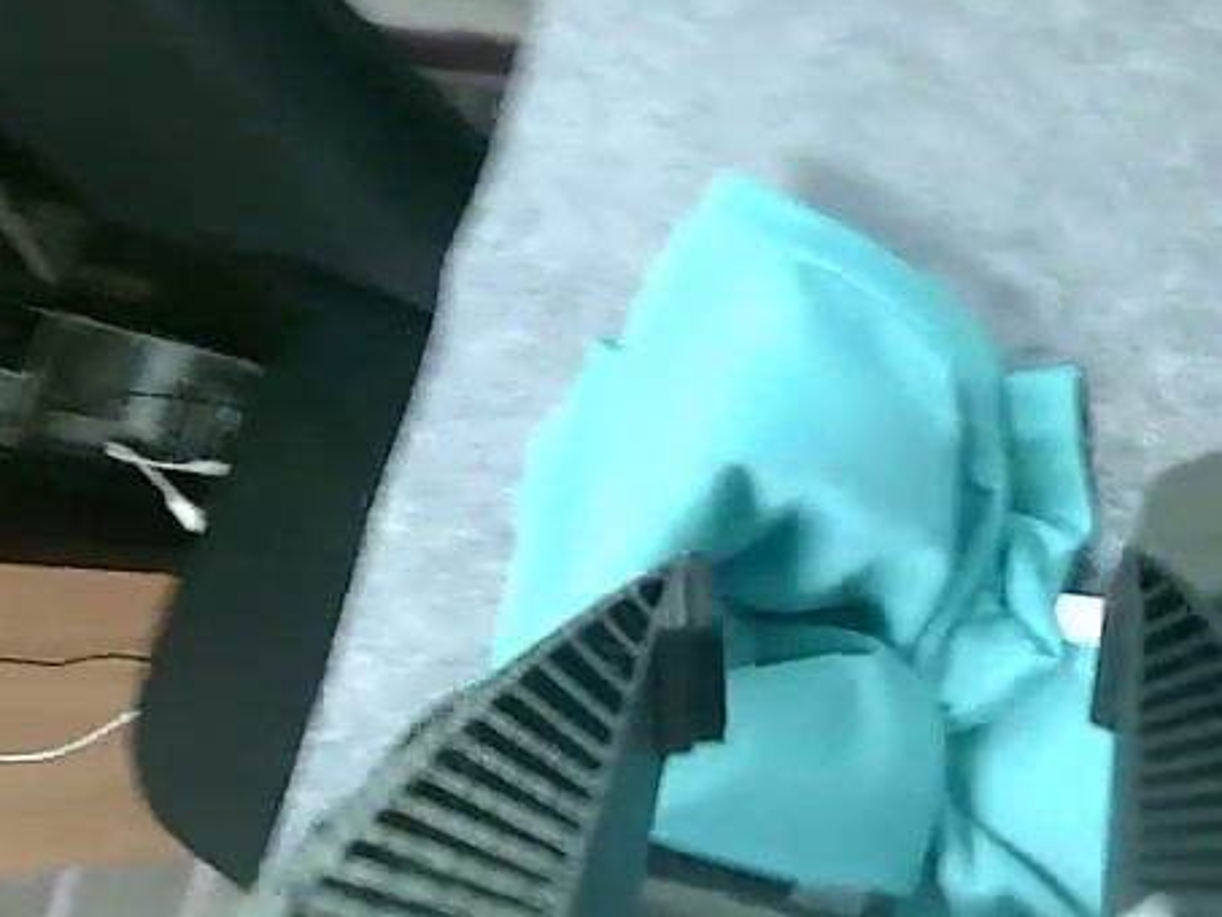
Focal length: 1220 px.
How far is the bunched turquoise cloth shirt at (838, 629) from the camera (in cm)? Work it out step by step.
Real size ≈ 12.6 cm
Endpoints: (751, 872), (959, 299)
Apparent size = √((959 - 751)² + (872 - 299)²) = 610 px
Distance = focal length × real size / apparent size = 1220 × 12.6 / 610 = 25.2 cm
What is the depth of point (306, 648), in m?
0.887
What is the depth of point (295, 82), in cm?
54.7
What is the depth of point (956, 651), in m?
0.269
